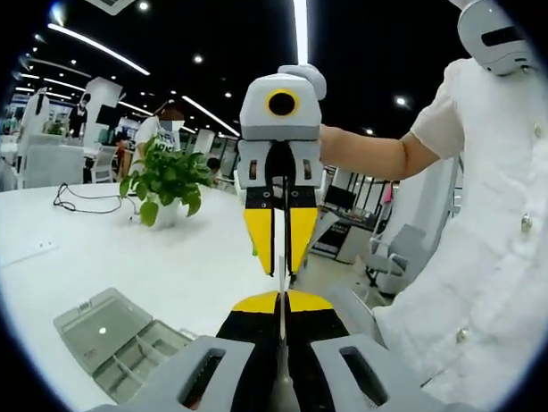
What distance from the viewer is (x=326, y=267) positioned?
7.948 feet

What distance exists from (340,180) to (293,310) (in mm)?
5173

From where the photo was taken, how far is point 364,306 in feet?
0.752

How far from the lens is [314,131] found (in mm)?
171

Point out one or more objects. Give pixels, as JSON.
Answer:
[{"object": "box", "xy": [126, 342]}]

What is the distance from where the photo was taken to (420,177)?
1.944 metres

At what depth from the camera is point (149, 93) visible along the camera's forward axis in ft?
12.058

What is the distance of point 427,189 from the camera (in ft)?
5.684

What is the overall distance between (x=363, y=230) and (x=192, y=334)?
9.581 feet

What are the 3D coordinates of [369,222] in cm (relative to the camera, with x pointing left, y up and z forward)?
(-160.8, -28.5, 289.7)

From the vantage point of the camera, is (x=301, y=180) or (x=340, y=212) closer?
(x=301, y=180)

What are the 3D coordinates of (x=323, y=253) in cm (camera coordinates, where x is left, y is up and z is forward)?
(-81.6, -78.2, 297.2)

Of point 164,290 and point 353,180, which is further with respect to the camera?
point 353,180

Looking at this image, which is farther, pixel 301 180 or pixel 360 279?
pixel 360 279

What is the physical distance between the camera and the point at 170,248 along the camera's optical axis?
1.663ft

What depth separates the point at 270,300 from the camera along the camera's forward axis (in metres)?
0.092

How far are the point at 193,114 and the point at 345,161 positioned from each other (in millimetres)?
5808

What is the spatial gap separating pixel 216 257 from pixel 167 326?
358 mm
